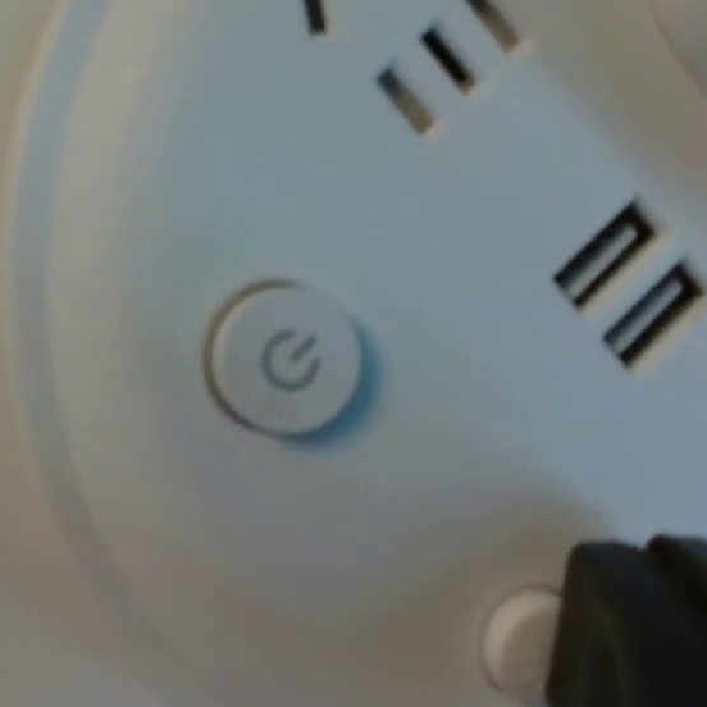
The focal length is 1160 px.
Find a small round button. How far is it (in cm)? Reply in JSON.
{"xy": [512, 643], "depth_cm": 11.9}
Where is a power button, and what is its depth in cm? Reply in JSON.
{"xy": [287, 360], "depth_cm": 11.2}
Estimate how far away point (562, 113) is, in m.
0.12
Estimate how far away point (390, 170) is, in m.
0.11
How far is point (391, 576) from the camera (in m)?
0.12
